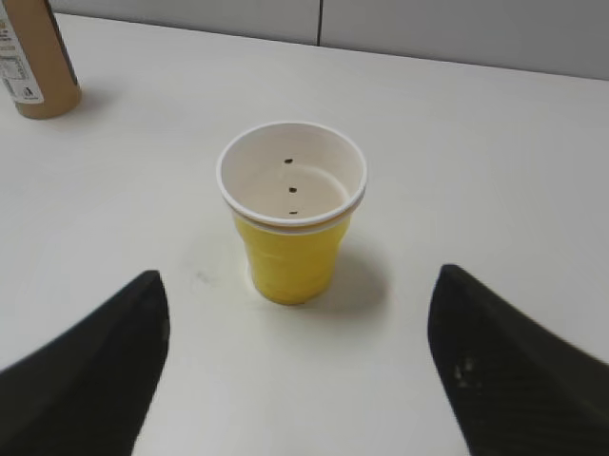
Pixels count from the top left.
Question: The paper cup at <292, 178>: how wide, in metres?
Answer: 0.063

Question: How much distance separates the camera from the paper cup at <292, 178>, in metres?
Answer: 0.258

Question: I'd like the real length of the paper cup at <292, 178>, please. (Unit: metres)
Answer: 0.092

